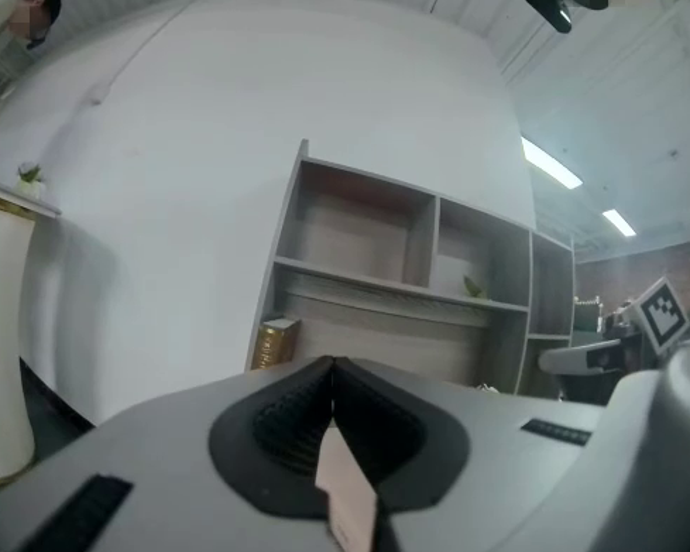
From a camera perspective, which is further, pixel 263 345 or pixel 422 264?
pixel 422 264

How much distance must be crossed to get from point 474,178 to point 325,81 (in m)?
0.62

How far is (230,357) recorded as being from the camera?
464 millimetres

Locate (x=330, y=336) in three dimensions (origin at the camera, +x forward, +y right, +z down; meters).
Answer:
(0.496, -0.032, 0.144)

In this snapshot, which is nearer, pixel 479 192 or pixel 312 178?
pixel 312 178

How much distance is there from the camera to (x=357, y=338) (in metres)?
0.51

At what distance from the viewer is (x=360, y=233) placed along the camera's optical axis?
0.53m

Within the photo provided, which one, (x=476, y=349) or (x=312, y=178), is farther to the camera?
(x=476, y=349)

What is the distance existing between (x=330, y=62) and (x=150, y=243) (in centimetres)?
88.0

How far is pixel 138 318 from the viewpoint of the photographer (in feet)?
1.39

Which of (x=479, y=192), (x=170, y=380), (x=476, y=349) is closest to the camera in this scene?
(x=170, y=380)

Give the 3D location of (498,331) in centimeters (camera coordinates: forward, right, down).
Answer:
(52.8, 42.8, 16.0)

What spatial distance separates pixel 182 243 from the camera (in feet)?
1.51

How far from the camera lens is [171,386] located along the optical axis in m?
0.43

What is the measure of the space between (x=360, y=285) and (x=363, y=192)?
0.22 meters

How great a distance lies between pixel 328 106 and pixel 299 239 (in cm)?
45.8

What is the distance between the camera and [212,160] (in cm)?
48.5

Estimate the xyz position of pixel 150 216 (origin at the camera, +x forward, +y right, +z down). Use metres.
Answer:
(0.445, -0.543, -0.156)

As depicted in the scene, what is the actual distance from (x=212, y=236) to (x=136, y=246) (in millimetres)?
247

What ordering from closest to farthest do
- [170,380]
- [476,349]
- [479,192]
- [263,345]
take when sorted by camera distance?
[263,345], [170,380], [476,349], [479,192]

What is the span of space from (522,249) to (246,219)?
0.74 metres

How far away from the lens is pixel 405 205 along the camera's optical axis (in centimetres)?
49.8

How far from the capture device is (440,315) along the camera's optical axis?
0.53 meters
